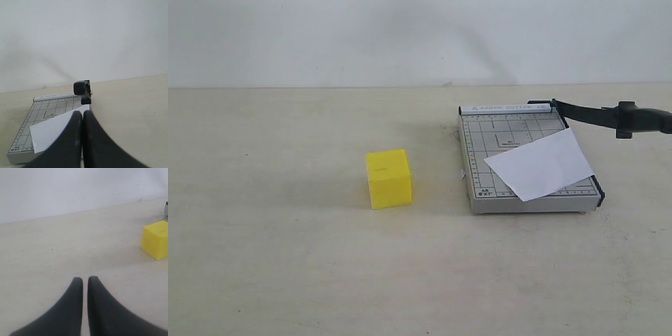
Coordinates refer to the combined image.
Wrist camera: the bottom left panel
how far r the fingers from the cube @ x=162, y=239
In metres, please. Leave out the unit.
0.31
